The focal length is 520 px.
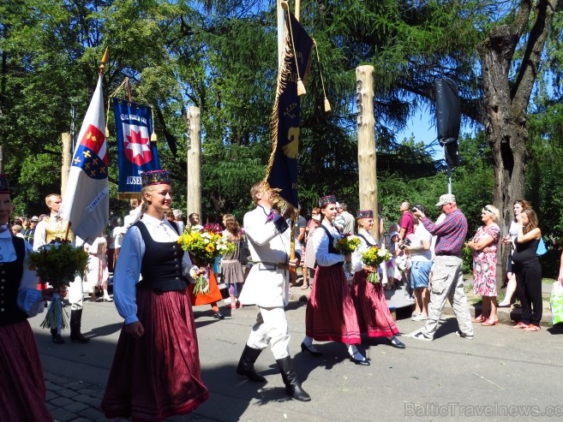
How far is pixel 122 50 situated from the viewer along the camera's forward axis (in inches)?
824

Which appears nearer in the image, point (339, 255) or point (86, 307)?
point (339, 255)

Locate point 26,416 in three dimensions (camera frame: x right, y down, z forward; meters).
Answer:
(-1.49, 1.21, 3.05)

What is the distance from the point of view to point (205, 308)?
1001cm

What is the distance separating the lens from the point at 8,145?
21.4 m

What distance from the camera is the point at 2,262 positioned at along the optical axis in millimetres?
3203

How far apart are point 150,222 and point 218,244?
1.90ft

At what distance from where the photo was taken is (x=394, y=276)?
36.2ft

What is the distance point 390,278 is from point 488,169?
6954 mm

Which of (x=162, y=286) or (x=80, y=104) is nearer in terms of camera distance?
(x=162, y=286)

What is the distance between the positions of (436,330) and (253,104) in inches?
484

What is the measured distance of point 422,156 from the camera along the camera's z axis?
1775 centimetres

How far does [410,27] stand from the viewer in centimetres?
1617

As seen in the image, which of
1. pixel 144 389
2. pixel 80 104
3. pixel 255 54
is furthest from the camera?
pixel 80 104

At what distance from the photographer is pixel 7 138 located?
70.1ft

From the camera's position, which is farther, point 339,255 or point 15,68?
point 15,68

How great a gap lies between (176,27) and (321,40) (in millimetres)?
12128

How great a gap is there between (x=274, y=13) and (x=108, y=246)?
977cm

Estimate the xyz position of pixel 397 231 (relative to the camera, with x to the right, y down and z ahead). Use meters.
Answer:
(2.56, 0.45, 11.49)

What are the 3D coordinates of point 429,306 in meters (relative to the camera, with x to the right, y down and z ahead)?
(2.01, 1.30, 7.06)

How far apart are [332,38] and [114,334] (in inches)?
479

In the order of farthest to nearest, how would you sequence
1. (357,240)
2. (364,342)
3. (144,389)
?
(364,342) → (357,240) → (144,389)

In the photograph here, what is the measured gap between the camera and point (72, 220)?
232 inches
